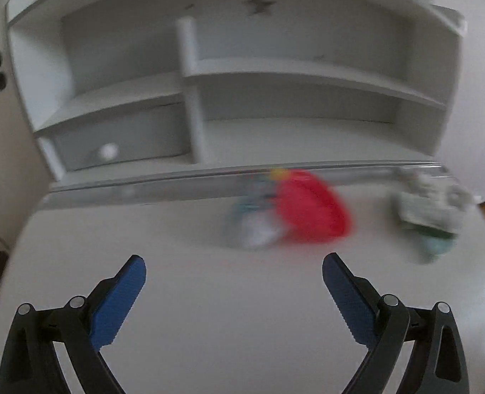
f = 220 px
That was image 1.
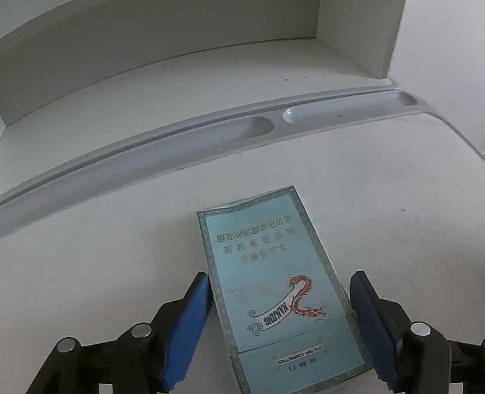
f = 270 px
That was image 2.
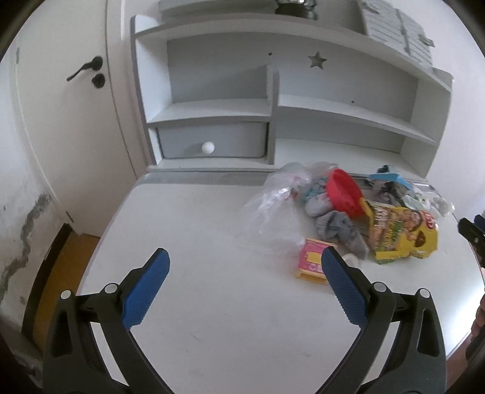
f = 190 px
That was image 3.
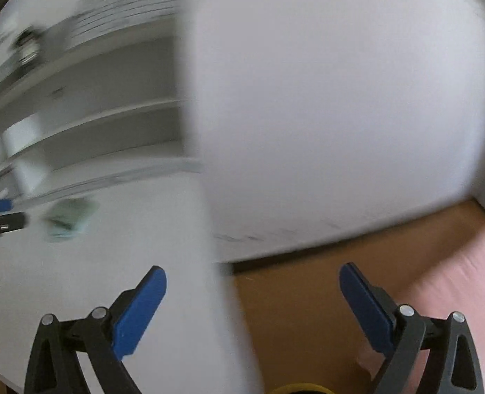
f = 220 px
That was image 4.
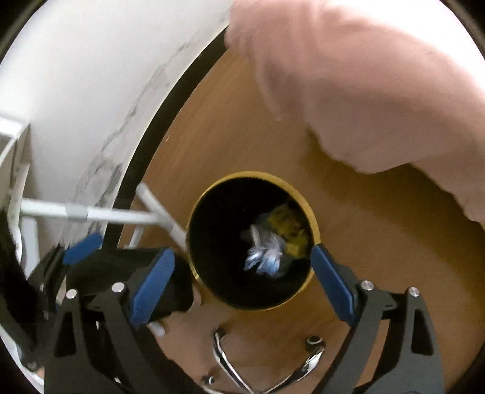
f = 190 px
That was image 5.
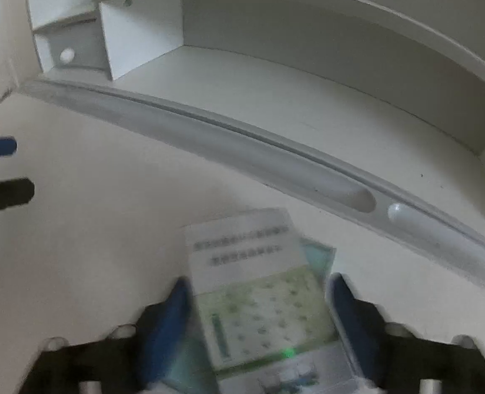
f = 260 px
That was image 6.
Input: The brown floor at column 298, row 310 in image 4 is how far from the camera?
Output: 79.3 cm
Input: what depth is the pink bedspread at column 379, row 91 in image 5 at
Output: 10.7 cm
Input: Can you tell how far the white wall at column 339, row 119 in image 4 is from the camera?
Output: 63.2 cm
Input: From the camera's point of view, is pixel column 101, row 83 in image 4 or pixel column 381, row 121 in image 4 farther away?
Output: pixel column 381, row 121 in image 4
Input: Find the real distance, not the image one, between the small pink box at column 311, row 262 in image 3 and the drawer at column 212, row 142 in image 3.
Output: 28.8 cm
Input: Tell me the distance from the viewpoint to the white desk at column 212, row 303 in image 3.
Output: 18.0 cm
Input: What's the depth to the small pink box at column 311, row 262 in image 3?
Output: 19.6 cm
